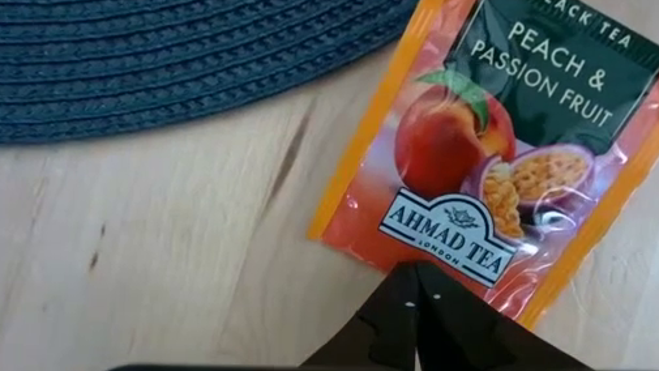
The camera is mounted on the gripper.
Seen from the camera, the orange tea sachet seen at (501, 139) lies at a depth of 9.6 cm.
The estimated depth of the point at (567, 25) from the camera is 9.1 cm.
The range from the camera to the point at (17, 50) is 10.6 cm.
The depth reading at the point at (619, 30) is 9.0 cm.
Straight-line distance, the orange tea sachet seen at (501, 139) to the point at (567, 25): 2.8 cm.
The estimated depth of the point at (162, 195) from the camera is 10.5 cm.
